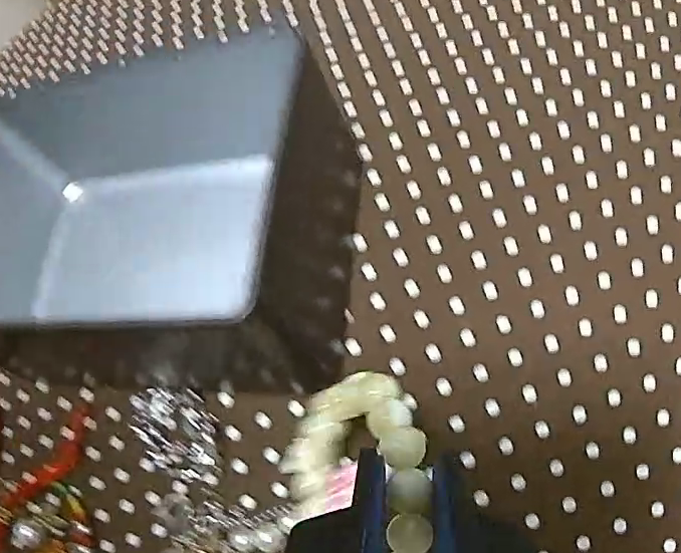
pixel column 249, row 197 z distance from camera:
24 cm
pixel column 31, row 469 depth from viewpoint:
23 cm
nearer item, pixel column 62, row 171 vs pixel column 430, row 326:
pixel column 430, row 326
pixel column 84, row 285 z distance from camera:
25 cm
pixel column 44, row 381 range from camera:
24 cm
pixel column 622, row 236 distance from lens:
19 cm
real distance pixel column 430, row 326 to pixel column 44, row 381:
16 cm
